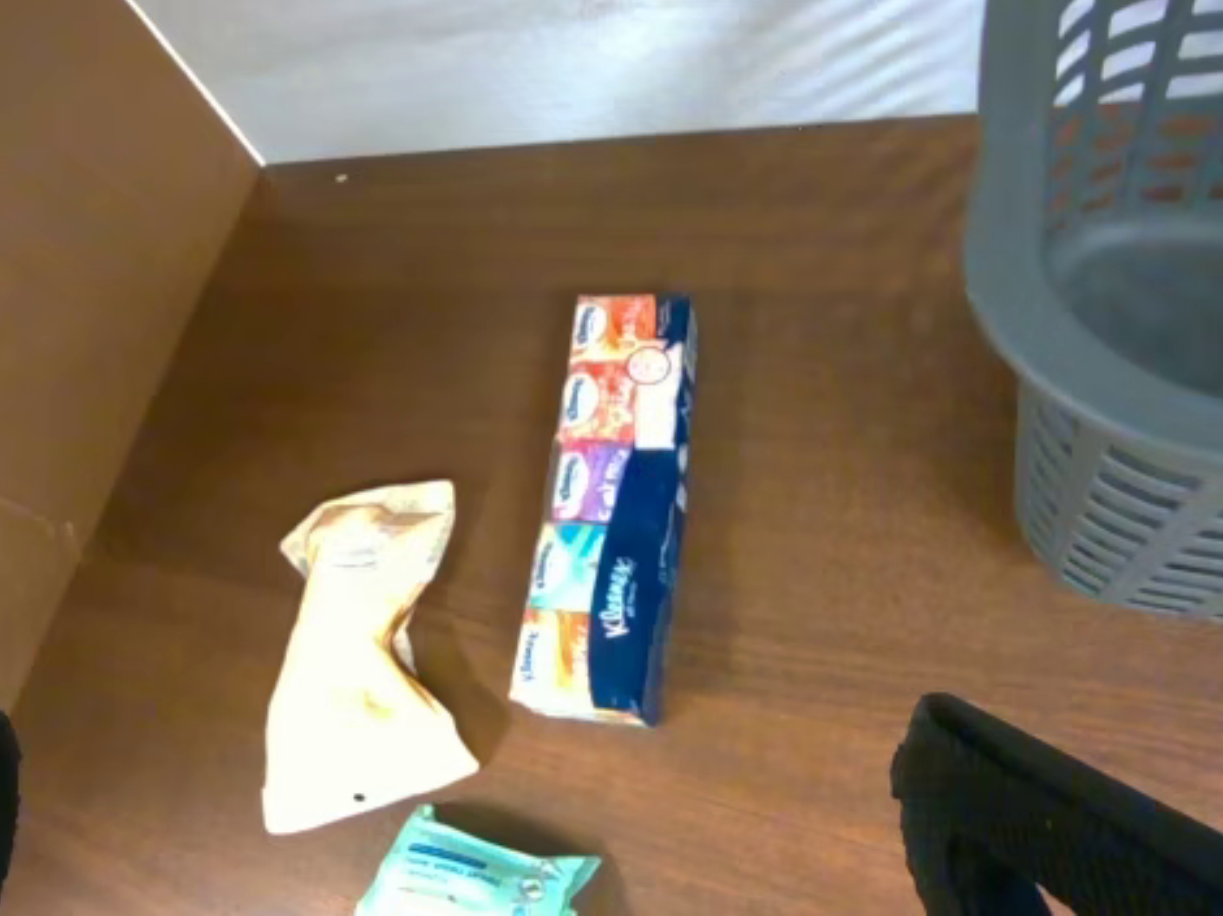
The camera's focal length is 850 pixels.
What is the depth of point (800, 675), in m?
0.466
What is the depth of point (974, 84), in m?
0.559
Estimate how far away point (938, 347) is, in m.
0.516
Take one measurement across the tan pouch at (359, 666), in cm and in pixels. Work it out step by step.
Physical span ~ 21.3 cm
Edges: (344, 498), (372, 809)
Apparent span = sqrt((372 - 344)**2 + (809 - 498)**2) = 312 px
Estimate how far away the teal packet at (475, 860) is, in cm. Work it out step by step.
Physical span ~ 11.7 cm
Edges: (386, 860), (597, 860)
Apparent span = 597 - 386 = 211 px
Depth = focal length * physical span / apparent span = 850 * 11.7 / 211 = 47.1 cm
